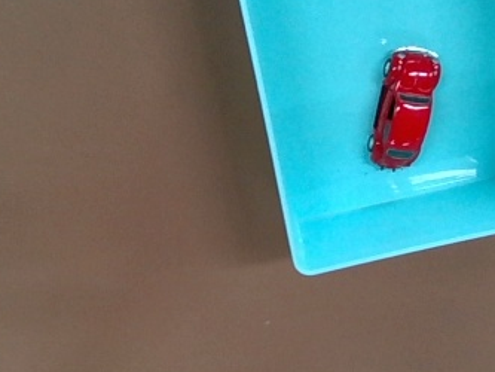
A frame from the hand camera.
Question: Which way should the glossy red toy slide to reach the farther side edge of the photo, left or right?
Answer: left

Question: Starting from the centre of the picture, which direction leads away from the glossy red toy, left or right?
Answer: left

